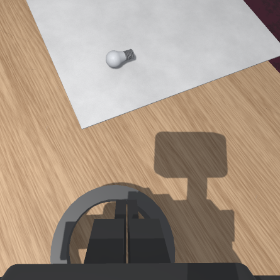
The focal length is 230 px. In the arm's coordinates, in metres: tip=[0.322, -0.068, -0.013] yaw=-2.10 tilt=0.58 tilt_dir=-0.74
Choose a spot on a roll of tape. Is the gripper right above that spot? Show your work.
Roll of tape: at (96, 197)
Going straight down, the gripper lands at: (118, 216)
Error right in the picture ~ -0.021 m
Error up in the picture ~ 0.014 m
Picture right, in the arm's axes = (cos(yaw), sin(yaw)) = (cos(-2.10), sin(-2.10)) = (-0.505, -0.863)
Picture up, in the arm's axes = (-sin(yaw), cos(yaw)) = (0.863, -0.505)
Move = error right * picture right + error up * picture up = -0.021 * (-0.505, -0.863) + 0.014 * (0.863, -0.505) = (0.023, 0.011) m
New position = tip + move = (0.322, -0.068) + (0.023, 0.011) = (0.345, -0.057) m
Length of the move = sqrt(0.023**2 + 0.011**2) = 0.025 m
Lined up (within 0.02 m)? 0.025 >= 0.02, so no
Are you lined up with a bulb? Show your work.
Bulb: at (118, 57)
Going straight down, the gripper lands at: (118, 216)
Error right in the picture ~ -0.001 m
Error up in the picture ~ 0.171 m
Picture right, in the arm's axes = (cos(yaw), sin(yaw)) = (cos(-2.10), sin(-2.10)) = (-0.505, -0.863)
Picture up, in the arm's axes = (-sin(yaw), cos(yaw)) = (0.863, -0.505)
Move = error right * picture right + error up * picture up = -0.001 * (-0.505, -0.863) + 0.171 * (0.863, -0.505) = (0.148, -0.085) m
New position = tip + move = (0.322, -0.068) + (0.148, -0.085) = (0.470, -0.153) m
Length of the move = sqrt(0.148**2 + (-0.085)**2) = 0.171 m
Lined up (within 0.02 m)? 0.171 >= 0.02, so no
